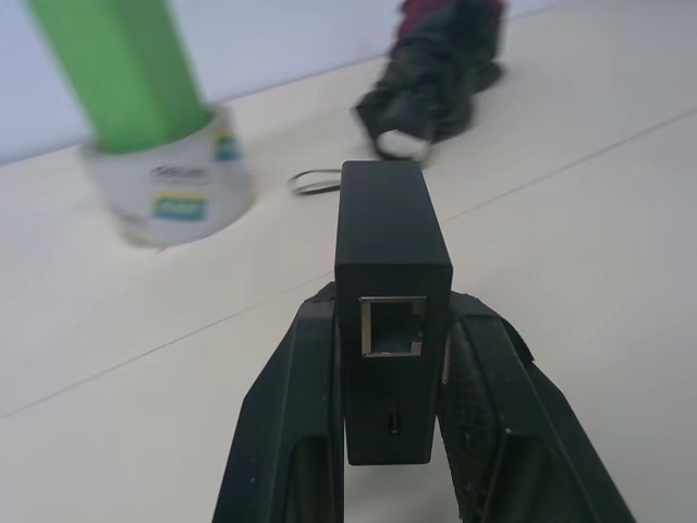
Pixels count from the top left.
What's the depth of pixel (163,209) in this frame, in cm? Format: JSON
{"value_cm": 26.2}

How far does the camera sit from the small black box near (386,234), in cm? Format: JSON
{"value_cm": 8.0}

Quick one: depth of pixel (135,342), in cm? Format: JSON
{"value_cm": 20.6}

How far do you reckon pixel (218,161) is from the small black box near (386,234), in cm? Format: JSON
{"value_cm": 21.6}

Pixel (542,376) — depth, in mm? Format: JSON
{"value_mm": 67}

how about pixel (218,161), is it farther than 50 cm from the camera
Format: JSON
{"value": false}

